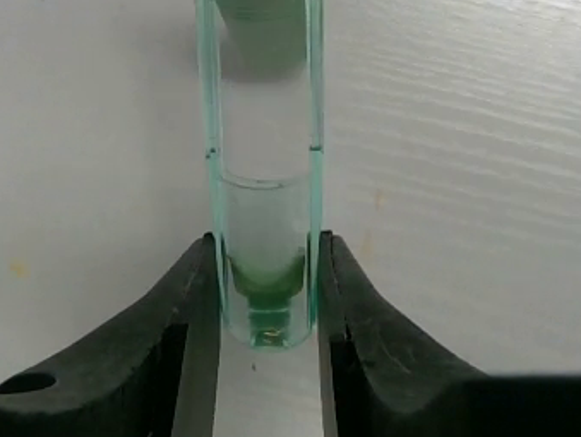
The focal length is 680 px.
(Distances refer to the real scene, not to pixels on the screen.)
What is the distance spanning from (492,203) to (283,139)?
60mm

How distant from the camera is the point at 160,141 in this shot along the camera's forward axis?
0.628 feet

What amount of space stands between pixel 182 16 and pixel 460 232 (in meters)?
0.098

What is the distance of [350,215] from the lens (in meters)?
0.190

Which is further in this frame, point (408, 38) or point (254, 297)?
point (408, 38)

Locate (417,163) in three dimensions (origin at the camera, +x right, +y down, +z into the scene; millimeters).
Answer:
(35, -15, 186)

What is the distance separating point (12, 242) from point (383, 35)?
123mm

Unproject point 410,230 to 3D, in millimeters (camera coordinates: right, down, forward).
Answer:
(33, 3, 189)

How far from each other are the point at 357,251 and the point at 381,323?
0.095 metres

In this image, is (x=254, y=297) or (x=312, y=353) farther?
(x=312, y=353)

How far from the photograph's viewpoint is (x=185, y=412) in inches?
3.86

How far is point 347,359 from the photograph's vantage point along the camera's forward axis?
0.086 meters

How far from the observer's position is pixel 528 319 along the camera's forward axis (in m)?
0.190

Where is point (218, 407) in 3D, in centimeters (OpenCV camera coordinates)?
(-2.1, 5.5, 20.2)

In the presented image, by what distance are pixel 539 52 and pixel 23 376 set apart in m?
0.153

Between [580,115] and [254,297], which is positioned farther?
[580,115]

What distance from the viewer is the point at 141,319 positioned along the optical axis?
99 mm

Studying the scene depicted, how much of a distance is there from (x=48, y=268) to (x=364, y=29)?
0.114 meters

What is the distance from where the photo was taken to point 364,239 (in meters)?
0.191

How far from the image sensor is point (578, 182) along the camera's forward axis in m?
0.183

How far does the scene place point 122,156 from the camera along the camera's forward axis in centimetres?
19.3
